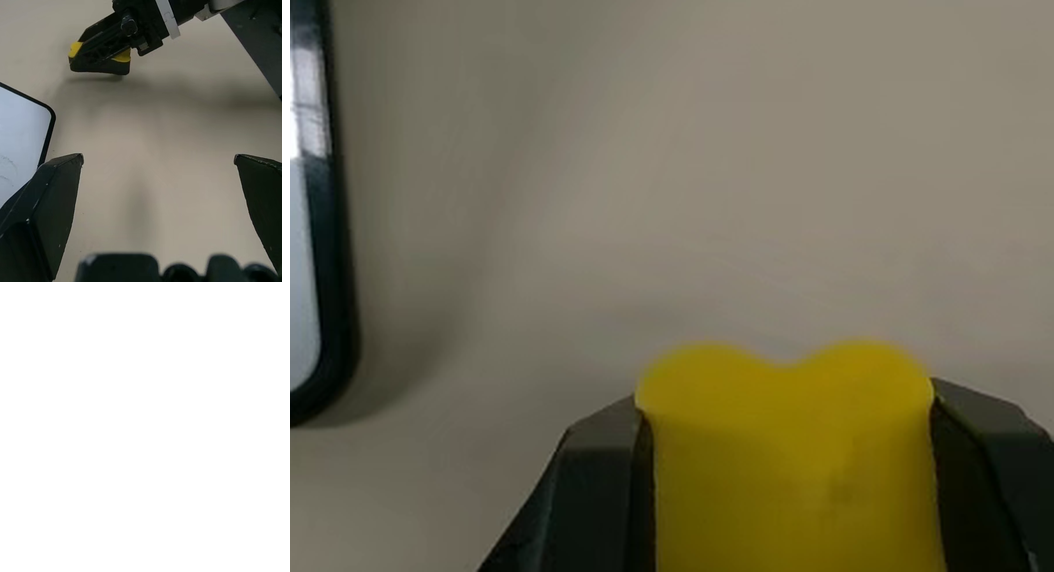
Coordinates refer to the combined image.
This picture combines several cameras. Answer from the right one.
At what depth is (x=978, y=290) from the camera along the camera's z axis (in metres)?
0.118

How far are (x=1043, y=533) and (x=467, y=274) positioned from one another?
2.96 inches

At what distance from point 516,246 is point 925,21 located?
0.064 m

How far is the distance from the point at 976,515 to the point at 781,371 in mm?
25

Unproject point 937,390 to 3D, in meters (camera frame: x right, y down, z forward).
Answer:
(0.027, 0.011, 0.093)

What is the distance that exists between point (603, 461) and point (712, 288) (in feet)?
0.146

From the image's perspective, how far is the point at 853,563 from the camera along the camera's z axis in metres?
0.082

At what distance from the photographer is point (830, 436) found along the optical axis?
3.48 inches

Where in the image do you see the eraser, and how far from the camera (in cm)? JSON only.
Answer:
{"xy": [793, 570], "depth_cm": 8.2}

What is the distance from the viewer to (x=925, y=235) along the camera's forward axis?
0.392 ft

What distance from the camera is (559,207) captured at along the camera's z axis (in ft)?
0.389

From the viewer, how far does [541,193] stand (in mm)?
119

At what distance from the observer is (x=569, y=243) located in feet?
0.386

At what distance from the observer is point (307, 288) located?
101 mm

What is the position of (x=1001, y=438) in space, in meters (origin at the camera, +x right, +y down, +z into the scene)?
(0.028, 0.013, 0.077)
